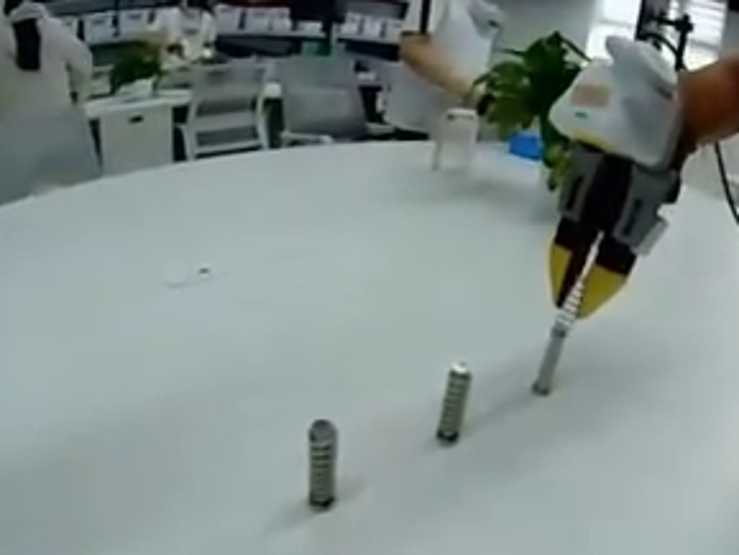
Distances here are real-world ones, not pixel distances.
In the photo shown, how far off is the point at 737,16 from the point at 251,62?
4821 millimetres

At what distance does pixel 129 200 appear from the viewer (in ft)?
2.812

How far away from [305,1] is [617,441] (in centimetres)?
433.3

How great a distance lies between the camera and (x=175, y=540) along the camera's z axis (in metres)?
0.257

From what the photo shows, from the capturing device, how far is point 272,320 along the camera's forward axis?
0.489 metres

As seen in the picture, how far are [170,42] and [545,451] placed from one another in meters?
4.500

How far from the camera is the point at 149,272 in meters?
0.583

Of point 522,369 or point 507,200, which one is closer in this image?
point 522,369

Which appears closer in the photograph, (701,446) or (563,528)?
(563,528)

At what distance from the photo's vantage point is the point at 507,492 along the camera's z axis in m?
0.307

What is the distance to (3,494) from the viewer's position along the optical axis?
0.889 feet

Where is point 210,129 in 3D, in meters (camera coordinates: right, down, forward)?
(-0.905, -0.891, 2.969)

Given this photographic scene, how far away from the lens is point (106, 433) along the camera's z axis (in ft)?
1.094

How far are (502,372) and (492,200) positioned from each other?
0.595 meters

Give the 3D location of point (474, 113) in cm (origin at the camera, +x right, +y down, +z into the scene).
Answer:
(20.5, -34.7, 107.4)

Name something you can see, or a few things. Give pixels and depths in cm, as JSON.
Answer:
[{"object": "pins", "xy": [323, 461], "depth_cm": 27.2}]

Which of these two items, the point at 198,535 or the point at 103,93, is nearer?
the point at 198,535

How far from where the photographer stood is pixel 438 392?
15.87 inches
